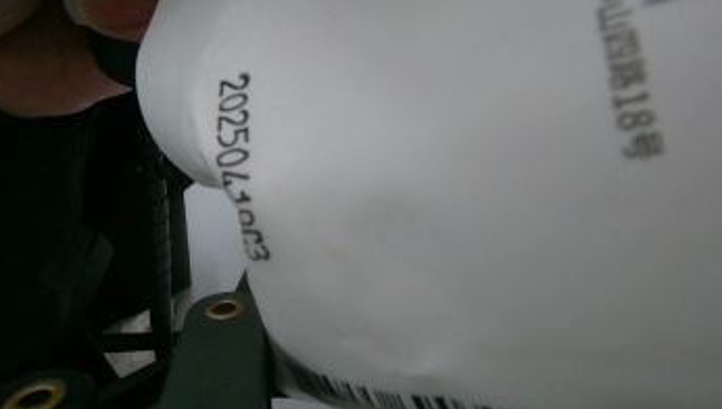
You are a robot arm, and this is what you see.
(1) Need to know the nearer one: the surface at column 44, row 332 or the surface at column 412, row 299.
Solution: The surface at column 412, row 299.
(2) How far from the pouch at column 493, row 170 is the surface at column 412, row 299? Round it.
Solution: 2 centimeters.
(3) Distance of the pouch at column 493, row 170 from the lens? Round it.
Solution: 6 centimeters.
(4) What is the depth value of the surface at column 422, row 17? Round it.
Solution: 7 centimeters.
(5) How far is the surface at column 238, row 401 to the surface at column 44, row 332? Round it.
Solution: 24 centimeters.
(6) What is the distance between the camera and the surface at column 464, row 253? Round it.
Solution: 6 centimeters.
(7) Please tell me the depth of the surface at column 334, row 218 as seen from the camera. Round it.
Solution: 7 centimeters.
